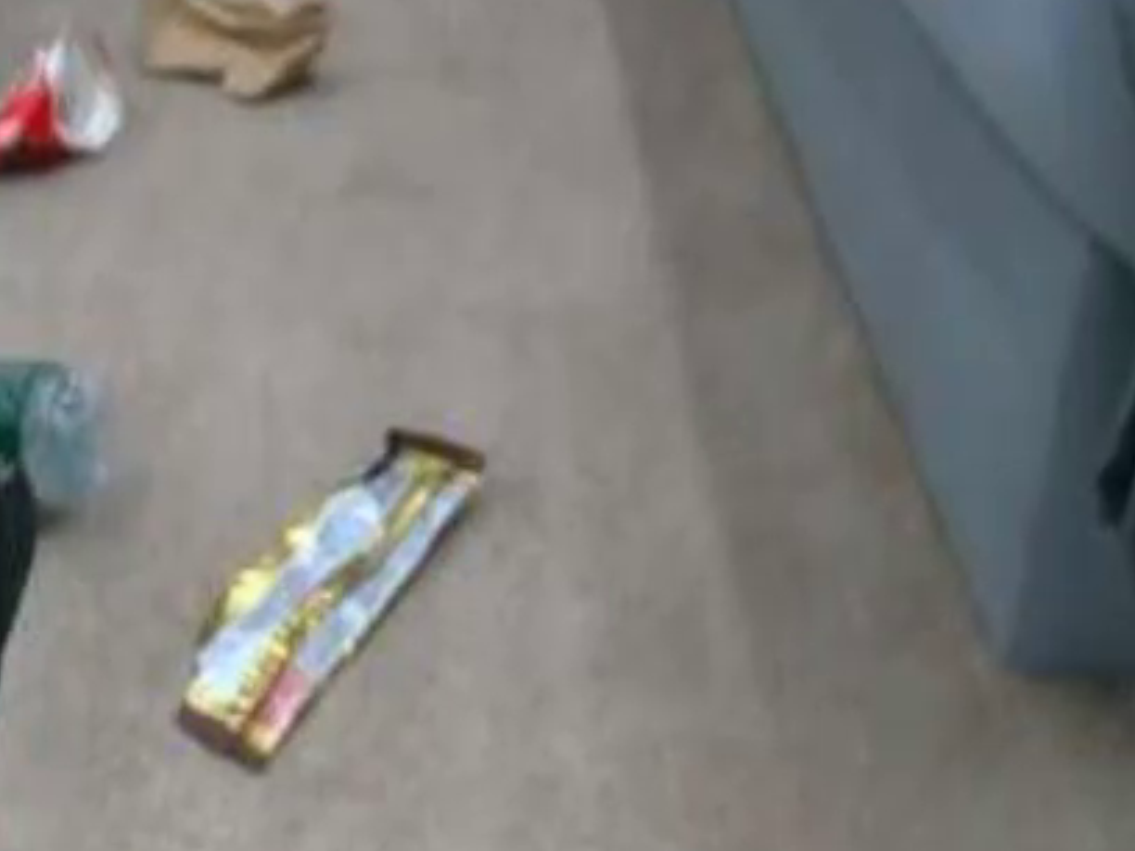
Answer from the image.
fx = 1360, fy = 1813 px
[INFO] distance from camera to the tan paper at x=240, y=37 (inches): 45.8
[INFO] distance from camera to the yellow-silver wrapper (inches): 26.9
[INFO] width of the yellow-silver wrapper in scene (inches): 2.6
